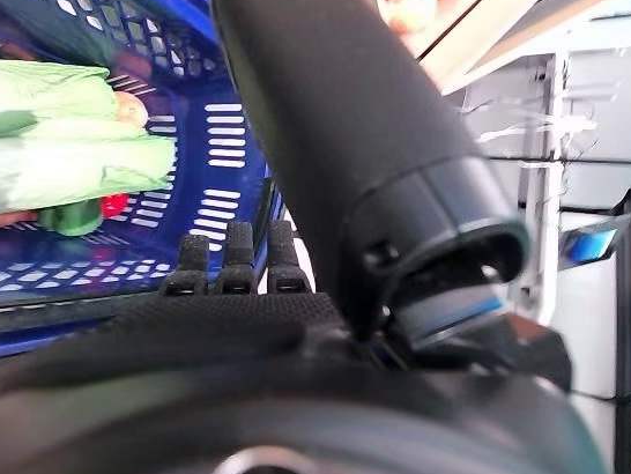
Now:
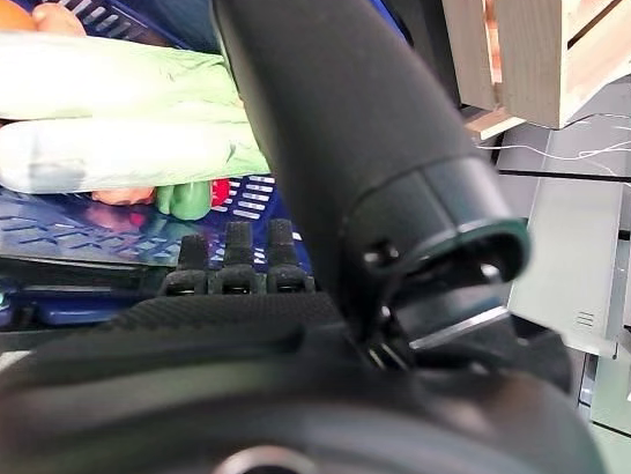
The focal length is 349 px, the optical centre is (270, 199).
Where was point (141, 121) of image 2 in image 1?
out of view
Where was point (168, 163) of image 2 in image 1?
[33, 184]
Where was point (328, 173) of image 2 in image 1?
on the gripper
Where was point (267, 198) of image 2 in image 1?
[162, 205]
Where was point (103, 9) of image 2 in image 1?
out of view
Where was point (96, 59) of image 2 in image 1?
out of view
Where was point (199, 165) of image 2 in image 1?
[70, 184]
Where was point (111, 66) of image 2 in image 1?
out of view
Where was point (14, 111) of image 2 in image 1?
out of view
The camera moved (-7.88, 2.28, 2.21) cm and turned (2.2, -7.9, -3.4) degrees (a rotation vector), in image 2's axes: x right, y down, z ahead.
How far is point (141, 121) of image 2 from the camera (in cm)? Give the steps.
Same point in image 1: out of view, so can't triangulate
Depth by eye ≈ 33.9 cm
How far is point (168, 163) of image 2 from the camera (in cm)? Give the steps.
Same point in image 1: (33, 184)
Lens distortion: small
Corrected for the turn = (33, 184) rotated by (-2.2, 7.9, 3.4) degrees = (99, 186)
Parallax in x = 99 - 168 = -69 px
Pixels from centre = 99 - 270 = -171 px
Depth = (focal length × move right - pixels from centre × move ahead) / parallax = (349 × (-7.88) - (-171) × 2.21) / (-69) = (-2750.12 - (-377.91)) / (-69) = -2372.21 / (-69) = 34.4 cm
